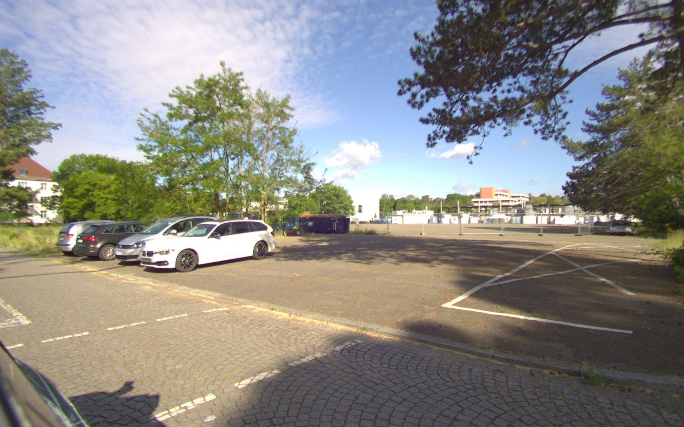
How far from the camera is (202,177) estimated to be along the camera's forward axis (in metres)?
22.0

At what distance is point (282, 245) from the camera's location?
19.2 metres

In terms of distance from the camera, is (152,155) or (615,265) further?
(152,155)

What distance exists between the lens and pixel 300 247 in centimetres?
1763

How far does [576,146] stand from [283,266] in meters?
41.7

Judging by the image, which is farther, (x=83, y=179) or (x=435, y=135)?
(x=83, y=179)

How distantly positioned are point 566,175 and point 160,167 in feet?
130

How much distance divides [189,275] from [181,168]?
39.1 feet

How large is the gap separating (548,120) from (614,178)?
34976 millimetres

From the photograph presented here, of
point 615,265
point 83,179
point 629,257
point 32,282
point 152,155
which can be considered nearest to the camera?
point 32,282

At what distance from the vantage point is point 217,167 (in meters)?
19.5

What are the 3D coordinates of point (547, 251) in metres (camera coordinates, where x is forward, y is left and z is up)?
(14.03, -7.89, -1.42)

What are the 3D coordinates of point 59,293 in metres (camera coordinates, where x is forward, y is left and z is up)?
(7.69, 6.07, -1.68)

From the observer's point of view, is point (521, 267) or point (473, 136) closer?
point (521, 267)

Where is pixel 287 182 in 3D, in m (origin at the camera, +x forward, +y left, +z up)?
(24.22, 3.66, 2.01)

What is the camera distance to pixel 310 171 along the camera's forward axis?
25074 mm

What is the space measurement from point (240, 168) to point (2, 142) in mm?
60558

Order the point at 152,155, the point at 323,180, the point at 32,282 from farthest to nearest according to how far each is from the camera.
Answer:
the point at 323,180 > the point at 152,155 > the point at 32,282

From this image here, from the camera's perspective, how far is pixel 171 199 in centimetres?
2074

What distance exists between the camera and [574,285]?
7.58m

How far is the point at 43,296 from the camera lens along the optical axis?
7.29m

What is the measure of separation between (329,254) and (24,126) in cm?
7294

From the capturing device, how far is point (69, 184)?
7203cm
